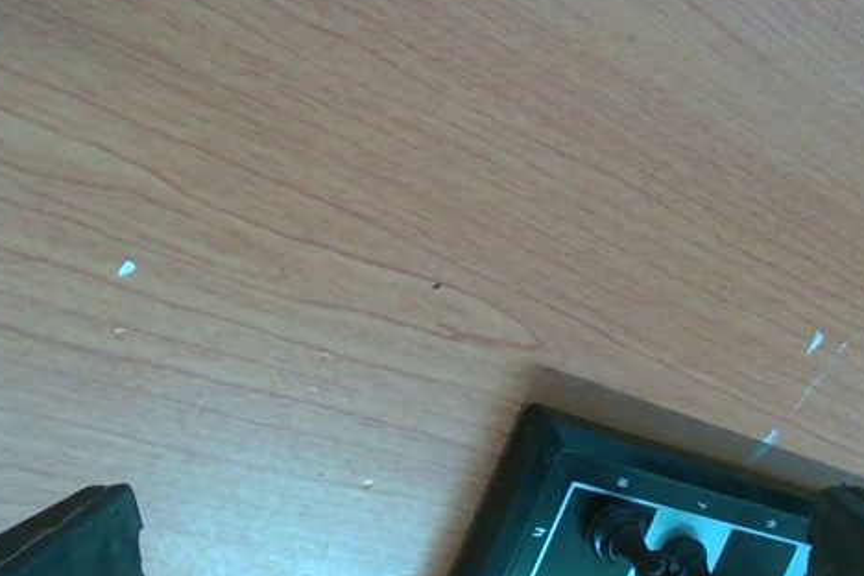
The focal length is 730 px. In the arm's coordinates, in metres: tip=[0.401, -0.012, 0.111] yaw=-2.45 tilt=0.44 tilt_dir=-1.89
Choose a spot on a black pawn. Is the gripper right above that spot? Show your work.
Black pawn: pixel (695, 554)
Spot straight below the gripper: (332, 334)
Offset right in the image ≈ 0.103 m
Offset up in the image ≈ -0.075 m
Image right, in the arm's axes = (cos(yaw), sin(yaw)) = (cos(-2.45), sin(-2.45)) = (-0.770, -0.638)
Image up, in the arm's axes = (-sin(yaw), cos(yaw)) = (0.638, -0.770)
Move = offset right × image right + offset up × image up = 0.103 × (-0.770, -0.638) + (-0.075) × (0.638, -0.770) = (-0.127, -0.008) m
New position = tip + move = (0.401, -0.012) + (-0.127, -0.008) = (0.274, -0.020) m
Distance to move = √((-0.127)² + (-0.008)²) = 0.127 m
Lined up (within 0.02 m)? 0.127 ≥ 0.02, so no
